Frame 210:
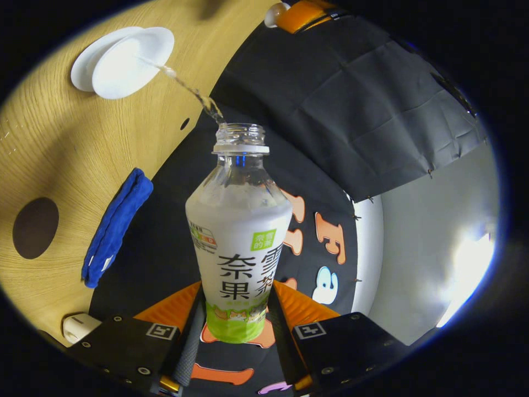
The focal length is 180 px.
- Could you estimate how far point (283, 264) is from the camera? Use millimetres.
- 663 mm
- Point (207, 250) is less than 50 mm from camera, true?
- nope
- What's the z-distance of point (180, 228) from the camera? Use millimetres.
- 505 mm
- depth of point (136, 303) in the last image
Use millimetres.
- 321 mm
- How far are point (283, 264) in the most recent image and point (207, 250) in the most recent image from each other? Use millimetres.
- 653 mm
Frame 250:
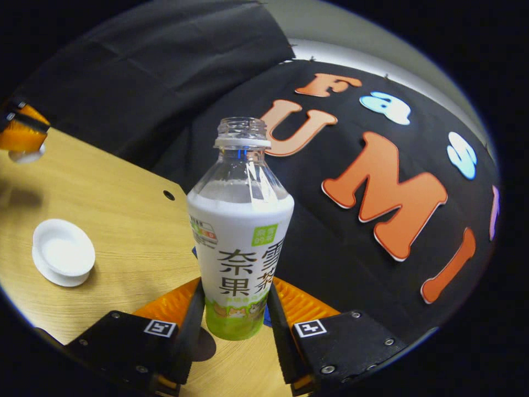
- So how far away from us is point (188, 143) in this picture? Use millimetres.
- 814 mm
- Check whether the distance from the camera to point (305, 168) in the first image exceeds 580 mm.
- yep
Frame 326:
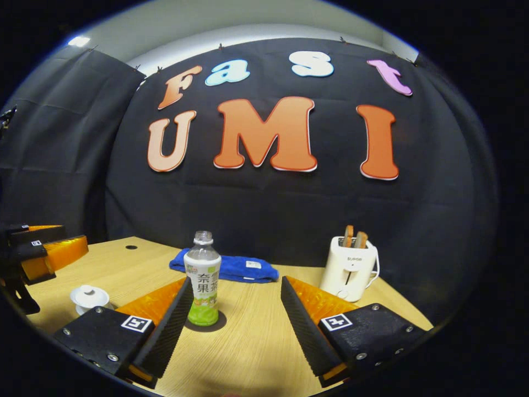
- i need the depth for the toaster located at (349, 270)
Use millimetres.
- 318 mm
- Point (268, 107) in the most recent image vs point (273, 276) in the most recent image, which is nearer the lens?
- point (273, 276) in the most recent image
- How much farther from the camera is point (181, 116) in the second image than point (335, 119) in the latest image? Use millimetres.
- 245 mm
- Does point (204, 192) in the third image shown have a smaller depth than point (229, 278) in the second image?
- nope
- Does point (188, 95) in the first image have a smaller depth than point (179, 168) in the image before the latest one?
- yep
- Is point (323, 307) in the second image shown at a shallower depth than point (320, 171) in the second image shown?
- yep
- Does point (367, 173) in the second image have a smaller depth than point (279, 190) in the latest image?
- yep
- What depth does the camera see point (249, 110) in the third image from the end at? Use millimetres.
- 846 mm
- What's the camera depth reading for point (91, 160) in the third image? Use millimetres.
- 609 mm
